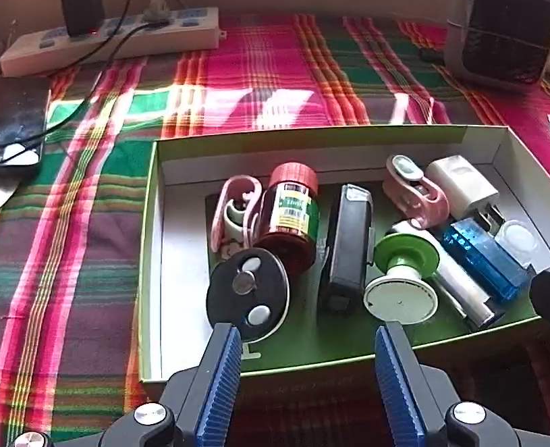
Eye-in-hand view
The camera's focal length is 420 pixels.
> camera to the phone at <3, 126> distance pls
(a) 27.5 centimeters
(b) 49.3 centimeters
a
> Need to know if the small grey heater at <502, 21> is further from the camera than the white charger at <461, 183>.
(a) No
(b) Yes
b
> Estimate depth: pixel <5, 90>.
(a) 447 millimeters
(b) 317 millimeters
b
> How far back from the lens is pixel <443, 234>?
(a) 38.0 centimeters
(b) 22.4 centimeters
b
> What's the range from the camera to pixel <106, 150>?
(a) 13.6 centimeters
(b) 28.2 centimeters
b
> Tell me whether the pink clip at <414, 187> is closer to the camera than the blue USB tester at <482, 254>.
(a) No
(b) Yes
a
